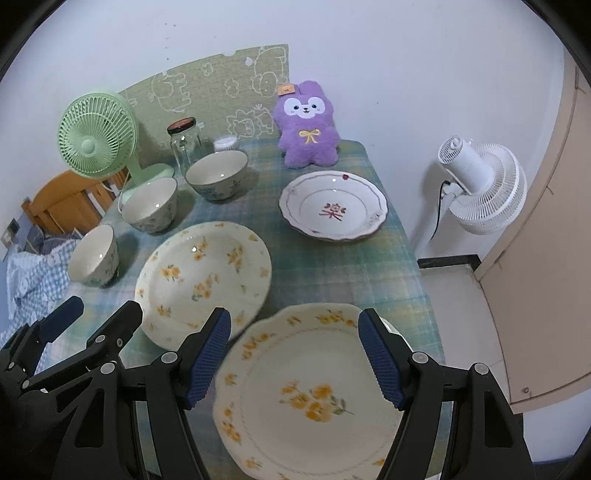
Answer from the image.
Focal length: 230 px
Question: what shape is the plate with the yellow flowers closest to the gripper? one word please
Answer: round

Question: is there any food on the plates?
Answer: no, the plates are all empty.

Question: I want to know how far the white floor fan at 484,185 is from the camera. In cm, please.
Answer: 42.3 cm.

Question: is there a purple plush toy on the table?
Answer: yes, there is

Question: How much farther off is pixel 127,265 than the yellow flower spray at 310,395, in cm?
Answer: 14.1 cm.

